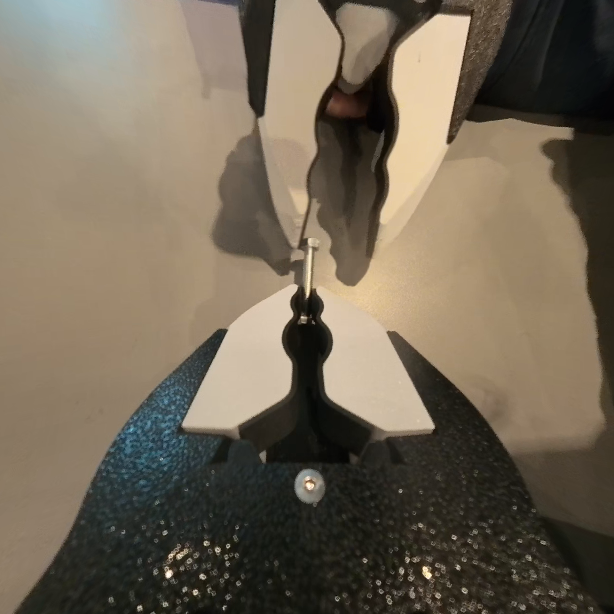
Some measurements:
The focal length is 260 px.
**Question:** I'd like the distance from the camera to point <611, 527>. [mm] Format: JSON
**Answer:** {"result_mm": 127}

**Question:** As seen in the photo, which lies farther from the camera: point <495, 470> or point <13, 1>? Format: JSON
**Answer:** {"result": "point <13, 1>"}

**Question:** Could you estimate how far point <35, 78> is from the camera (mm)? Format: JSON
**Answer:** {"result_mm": 172}

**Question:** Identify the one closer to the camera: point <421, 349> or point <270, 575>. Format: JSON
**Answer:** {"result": "point <270, 575>"}

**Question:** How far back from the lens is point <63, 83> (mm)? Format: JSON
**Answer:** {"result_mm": 173}

